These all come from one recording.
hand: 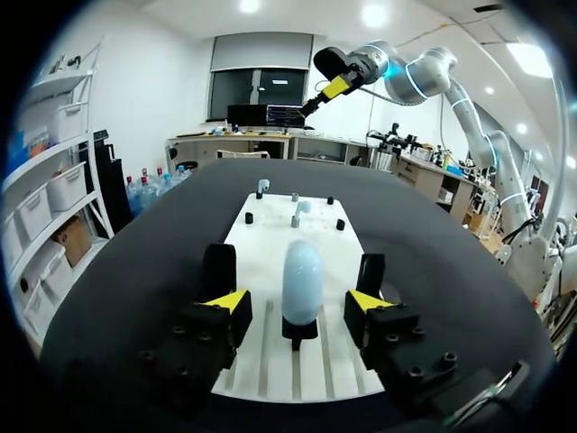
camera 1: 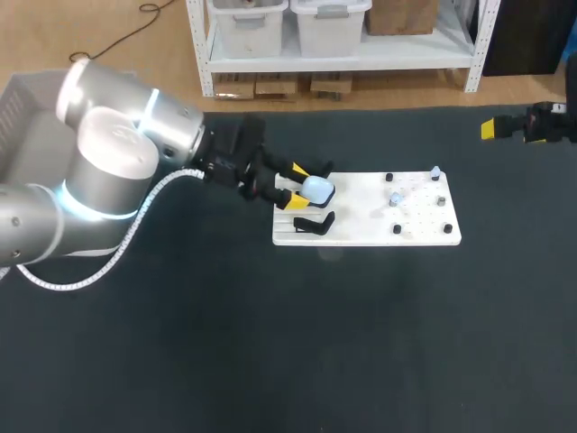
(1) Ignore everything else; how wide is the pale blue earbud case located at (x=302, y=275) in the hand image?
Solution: 2.2cm
